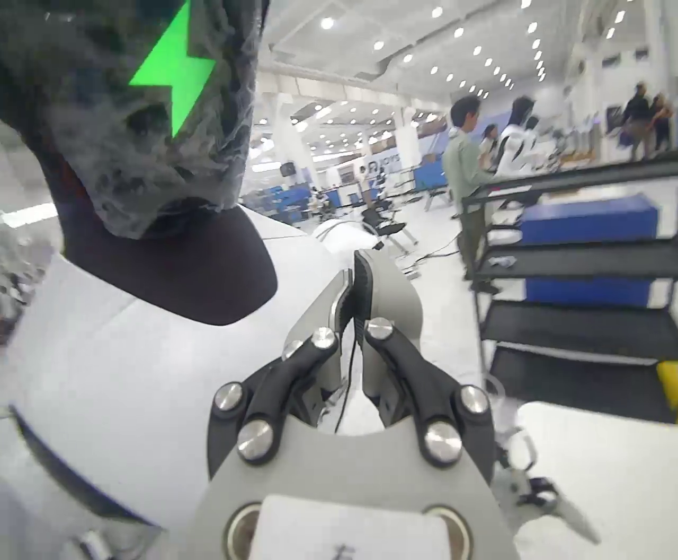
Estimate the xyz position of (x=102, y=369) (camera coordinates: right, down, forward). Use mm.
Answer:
(-159, 66, 146)

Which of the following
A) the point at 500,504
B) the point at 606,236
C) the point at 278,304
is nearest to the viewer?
the point at 278,304

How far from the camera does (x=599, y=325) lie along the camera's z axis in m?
1.139

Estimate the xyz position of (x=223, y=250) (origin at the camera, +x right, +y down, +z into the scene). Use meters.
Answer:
(-0.106, -0.015, 0.208)

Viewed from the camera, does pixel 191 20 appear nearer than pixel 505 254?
Yes

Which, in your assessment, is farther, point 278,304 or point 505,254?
point 505,254

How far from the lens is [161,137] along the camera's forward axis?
0.428 feet

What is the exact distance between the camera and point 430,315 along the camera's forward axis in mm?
2437

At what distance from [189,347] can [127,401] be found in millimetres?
48

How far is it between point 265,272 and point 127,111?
0.149 metres

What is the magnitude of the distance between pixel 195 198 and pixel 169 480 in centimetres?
18.9

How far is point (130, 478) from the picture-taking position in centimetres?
13.8

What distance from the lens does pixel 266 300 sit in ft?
0.722

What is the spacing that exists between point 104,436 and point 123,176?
158 mm

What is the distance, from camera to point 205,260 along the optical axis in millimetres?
196

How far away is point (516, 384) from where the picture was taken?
1.367m

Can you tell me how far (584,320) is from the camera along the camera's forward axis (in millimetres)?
1197

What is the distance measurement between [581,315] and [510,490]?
135.2 cm

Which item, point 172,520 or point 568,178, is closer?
point 172,520

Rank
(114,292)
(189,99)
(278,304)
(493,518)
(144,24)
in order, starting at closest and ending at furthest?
1. (493,518)
2. (144,24)
3. (189,99)
4. (114,292)
5. (278,304)

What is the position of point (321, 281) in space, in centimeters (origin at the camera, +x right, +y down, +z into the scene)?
(-3.1, 1.6, 29.2)

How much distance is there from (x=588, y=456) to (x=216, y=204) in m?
0.779

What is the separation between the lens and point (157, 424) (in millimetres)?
149
